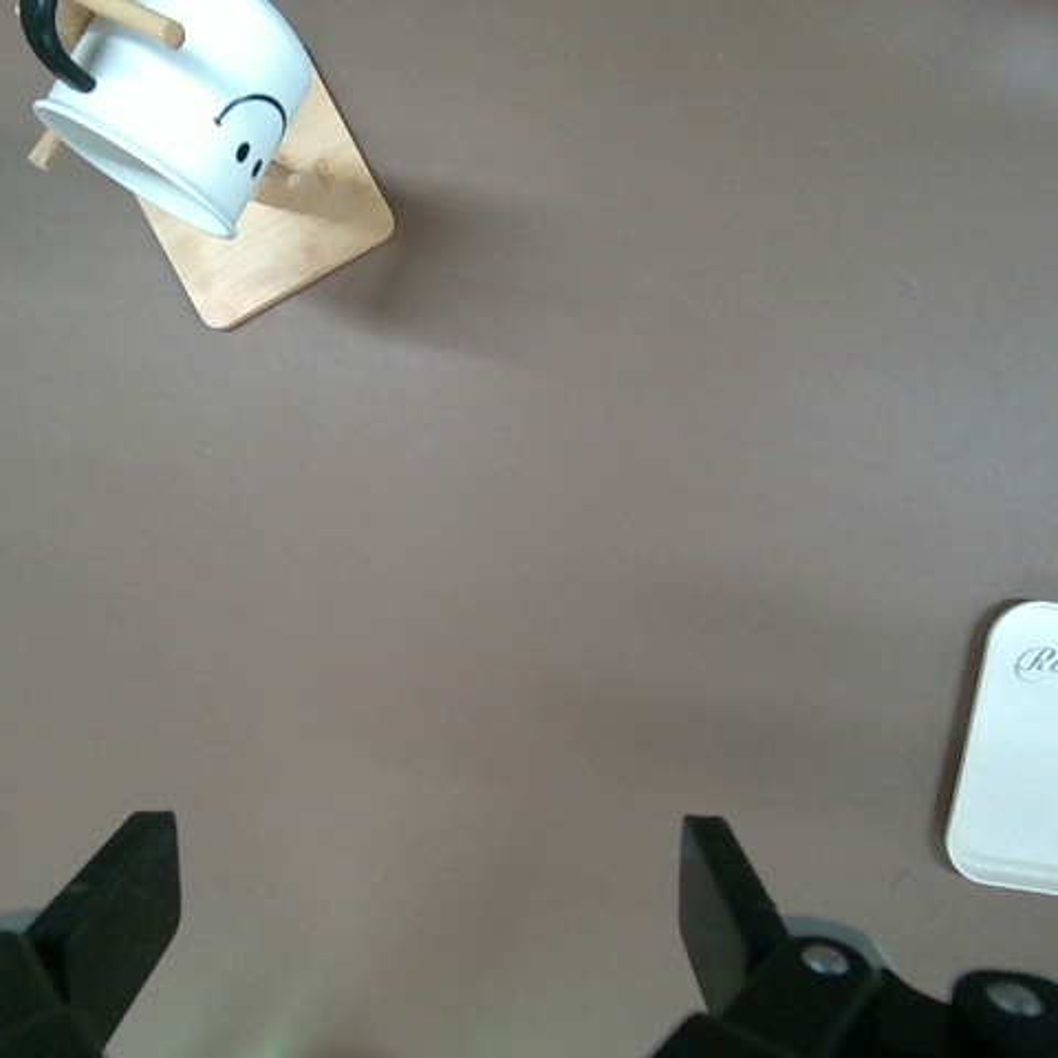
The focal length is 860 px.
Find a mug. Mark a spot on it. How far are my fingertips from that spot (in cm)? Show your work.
Where the fingertips would meet: pixel (429, 861), depth ≈ 16.4 cm
Mug: pixel (184, 126), depth ≈ 34.2 cm
Ahead = object depth − fingertip depth = 34.2 − 16.4 = 17.8 cm
Right of the fingertips ≈ -11.0 cm
Down from the fingertips ≈ -22.8 cm
Total distance = √(ahead² + right² + down²) = √(17.8² + (-11.0)² + (-22.8)²) = 30.9 cm
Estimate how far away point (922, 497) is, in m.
0.63
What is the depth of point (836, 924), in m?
0.66
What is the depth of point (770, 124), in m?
0.61
